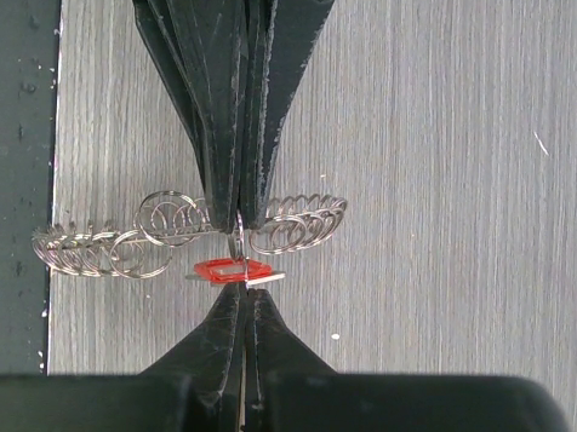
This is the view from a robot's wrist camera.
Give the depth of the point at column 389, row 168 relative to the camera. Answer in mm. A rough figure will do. Estimated at 354 mm.
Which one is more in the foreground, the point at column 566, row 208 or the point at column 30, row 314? That would be the point at column 30, row 314.
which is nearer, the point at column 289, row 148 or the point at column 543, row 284 I'd say the point at column 289, row 148.
